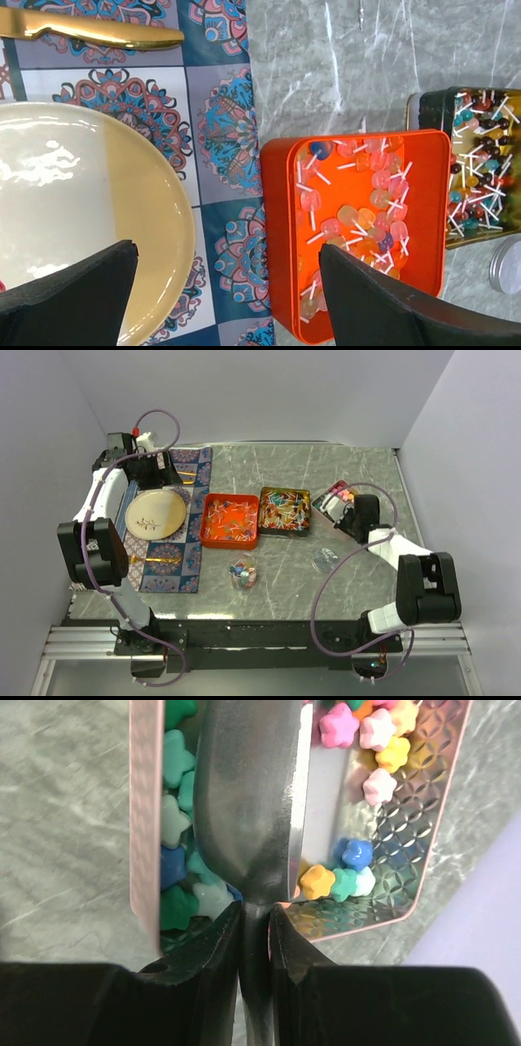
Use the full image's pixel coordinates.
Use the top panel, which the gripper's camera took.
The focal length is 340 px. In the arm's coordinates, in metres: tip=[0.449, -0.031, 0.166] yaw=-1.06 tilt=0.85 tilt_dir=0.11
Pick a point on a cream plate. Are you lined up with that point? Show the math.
Cream plate: at (68, 191)
Where the gripper would land, going straight down: (164, 212)
Error right in the image ~ -0.070 m
Error up in the image ~ 0.019 m
Image right, in the arm's axes = (cos(yaw), sin(yaw)) = (cos(-1.06), sin(-1.06)) = (0.489, -0.872)
Image up, in the arm's axes = (-sin(yaw), cos(yaw)) = (0.872, 0.489)
Move = error right * image right + error up * image up = -0.070 * (0.489, -0.872) + 0.019 * (0.872, 0.489) = (-0.018, 0.070) m
Target = tip + move = (0.449, -0.031) + (-0.018, 0.070) = (0.431, 0.039) m
Length of the move = sqrt((-0.018)**2 + 0.070**2) = 0.072 m
Lined up (within 0.02 m)? 0.072 >= 0.02, so no
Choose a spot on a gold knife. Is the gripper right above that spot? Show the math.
Gold knife: at (77, 31)
Where the gripper would land, going straight down: (164, 212)
Error right in the image ~ -0.060 m
Error up in the image ~ 0.131 m
Image right, in the arm's axes = (cos(yaw), sin(yaw)) = (cos(-1.06), sin(-1.06)) = (0.489, -0.872)
Image up, in the arm's axes = (-sin(yaw), cos(yaw)) = (0.872, 0.489)
Move = error right * image right + error up * image up = -0.060 * (0.489, -0.872) + 0.131 * (0.872, 0.489) = (0.085, 0.116) m
Target = tip + move = (0.449, -0.031) + (0.085, 0.116) = (0.534, 0.085) m
Length of the move = sqrt(0.085**2 + 0.116**2) = 0.144 m
Lined up (within 0.02 m)? 0.144 >= 0.02, so no
